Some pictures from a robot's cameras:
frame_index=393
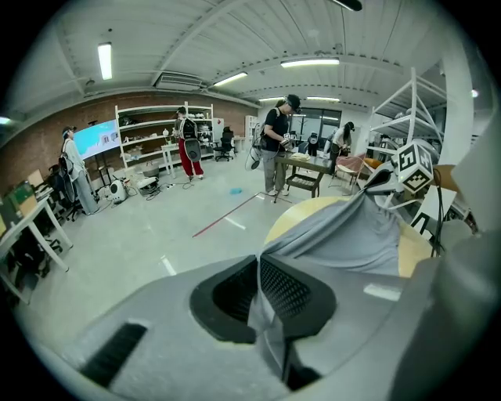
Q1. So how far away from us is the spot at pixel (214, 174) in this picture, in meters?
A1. About 2.67 m

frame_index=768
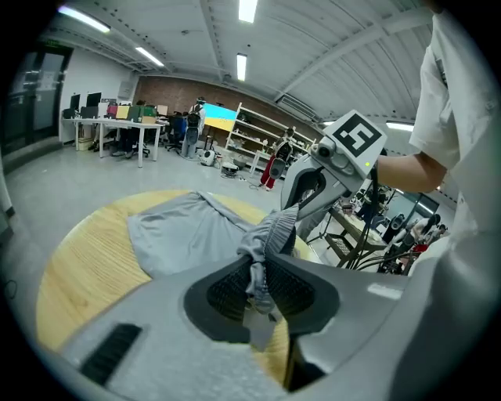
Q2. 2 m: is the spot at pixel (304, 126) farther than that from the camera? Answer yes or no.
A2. Yes

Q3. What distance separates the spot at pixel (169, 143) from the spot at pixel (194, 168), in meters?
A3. About 2.06 m

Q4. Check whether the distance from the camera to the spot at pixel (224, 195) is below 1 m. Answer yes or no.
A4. No

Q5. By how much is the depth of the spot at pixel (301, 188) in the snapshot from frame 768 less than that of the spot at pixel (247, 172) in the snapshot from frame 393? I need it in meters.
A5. 2.61 m

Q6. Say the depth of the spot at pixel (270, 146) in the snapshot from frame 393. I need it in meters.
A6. About 1.48 m

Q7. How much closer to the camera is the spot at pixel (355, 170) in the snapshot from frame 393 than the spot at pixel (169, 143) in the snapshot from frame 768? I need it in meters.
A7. 1.08 m

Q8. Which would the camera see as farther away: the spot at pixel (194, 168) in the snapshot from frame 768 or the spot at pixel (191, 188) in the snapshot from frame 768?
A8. The spot at pixel (194, 168) in the snapshot from frame 768

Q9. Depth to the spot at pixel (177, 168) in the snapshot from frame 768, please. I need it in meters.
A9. About 2.16 m

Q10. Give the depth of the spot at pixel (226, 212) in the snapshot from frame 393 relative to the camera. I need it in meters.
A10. About 1.45 m

